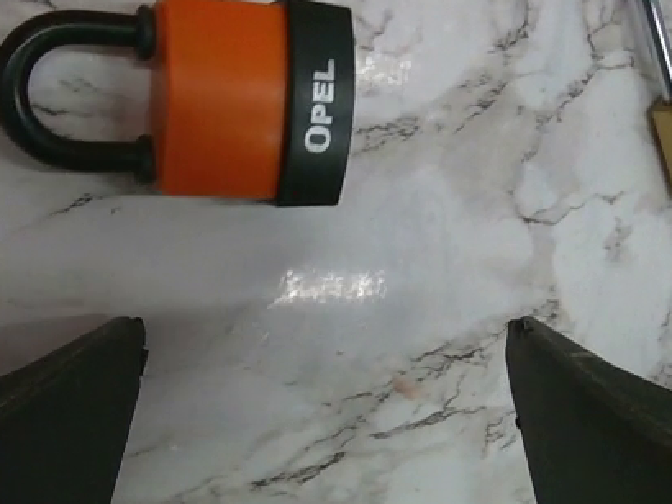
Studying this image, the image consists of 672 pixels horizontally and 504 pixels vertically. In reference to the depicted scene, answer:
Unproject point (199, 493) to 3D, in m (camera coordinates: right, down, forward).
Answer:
(-0.037, 0.065, 0.173)

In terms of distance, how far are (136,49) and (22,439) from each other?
0.262ft

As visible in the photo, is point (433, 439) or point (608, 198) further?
point (608, 198)

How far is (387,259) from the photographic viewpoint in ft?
0.620

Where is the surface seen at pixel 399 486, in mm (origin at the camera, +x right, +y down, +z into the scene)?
(21, 77, 211)

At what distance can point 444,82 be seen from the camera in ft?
0.611

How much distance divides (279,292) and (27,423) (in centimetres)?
8.3

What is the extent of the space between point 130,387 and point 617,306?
0.191 meters

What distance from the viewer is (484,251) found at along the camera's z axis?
20.8 centimetres

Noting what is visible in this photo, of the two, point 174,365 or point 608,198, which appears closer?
point 174,365

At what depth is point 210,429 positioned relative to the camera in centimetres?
17.1

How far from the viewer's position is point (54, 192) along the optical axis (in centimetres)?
13.9

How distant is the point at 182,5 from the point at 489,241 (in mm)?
122

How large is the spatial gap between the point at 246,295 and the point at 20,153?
63 mm

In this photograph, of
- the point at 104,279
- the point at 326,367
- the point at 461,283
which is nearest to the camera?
the point at 104,279

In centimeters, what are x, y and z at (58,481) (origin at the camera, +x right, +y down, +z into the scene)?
(-4.6, 3.9, 10.8)

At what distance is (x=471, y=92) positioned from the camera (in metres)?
0.192

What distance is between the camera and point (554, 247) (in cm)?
22.6

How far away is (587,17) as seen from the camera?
211mm

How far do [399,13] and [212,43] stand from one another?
0.066 m

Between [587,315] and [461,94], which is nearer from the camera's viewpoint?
[461,94]

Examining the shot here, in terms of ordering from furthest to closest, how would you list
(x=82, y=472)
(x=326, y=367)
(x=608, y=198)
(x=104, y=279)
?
(x=608, y=198), (x=326, y=367), (x=104, y=279), (x=82, y=472)

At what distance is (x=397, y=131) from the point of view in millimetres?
181
